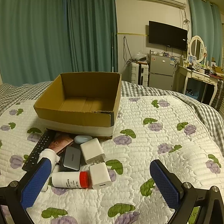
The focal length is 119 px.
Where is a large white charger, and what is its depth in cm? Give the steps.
Location: (91, 150)
Opposite edges: (83, 155), (102, 148)
Apparent size = √((102 − 83)² + (155 − 148)²) = 20 px
True size ≈ 5.0 cm
Depth = focal length × true size ÷ apparent size = 119 × 5.0 ÷ 20 = 29.8 cm
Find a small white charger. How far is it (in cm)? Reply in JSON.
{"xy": [101, 175], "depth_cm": 23.0}
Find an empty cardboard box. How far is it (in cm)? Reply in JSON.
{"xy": [82, 118], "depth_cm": 27.2}
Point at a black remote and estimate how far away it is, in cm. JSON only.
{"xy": [38, 152], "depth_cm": 27.2}
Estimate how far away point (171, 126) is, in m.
0.331
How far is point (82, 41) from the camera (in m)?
1.857
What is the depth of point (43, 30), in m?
1.111
